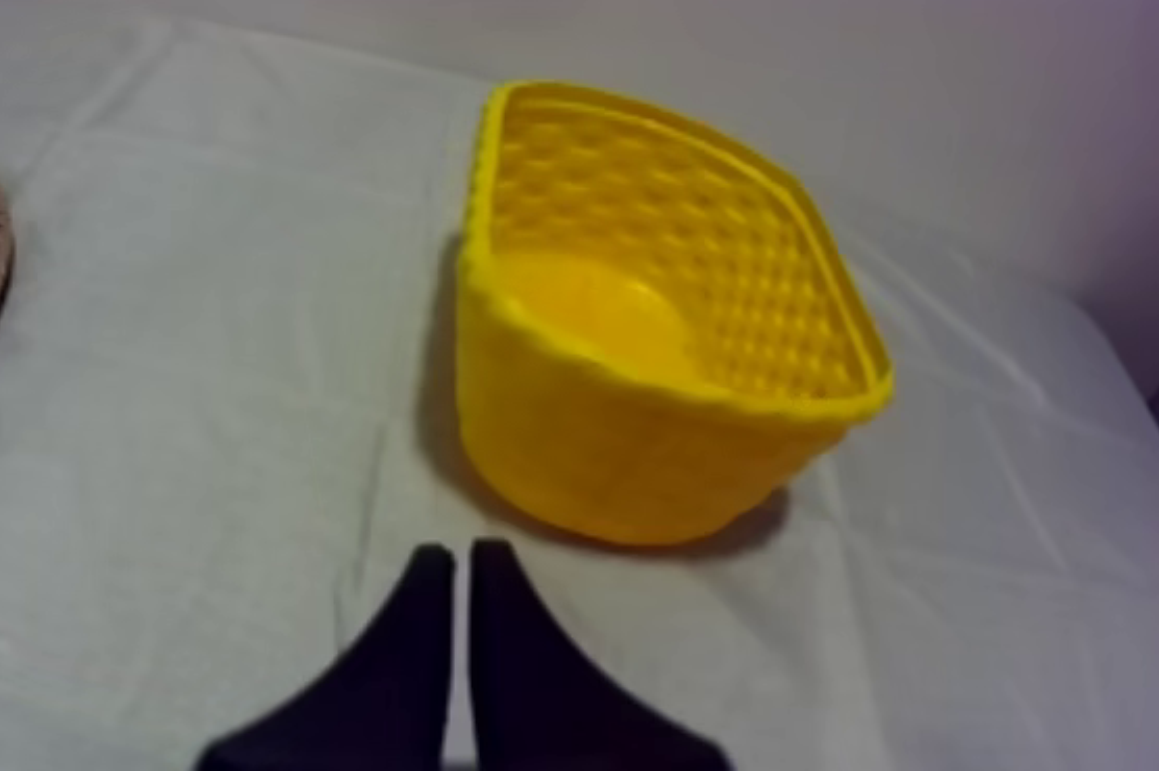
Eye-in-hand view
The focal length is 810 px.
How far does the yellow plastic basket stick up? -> It's 10.7 cm tall.
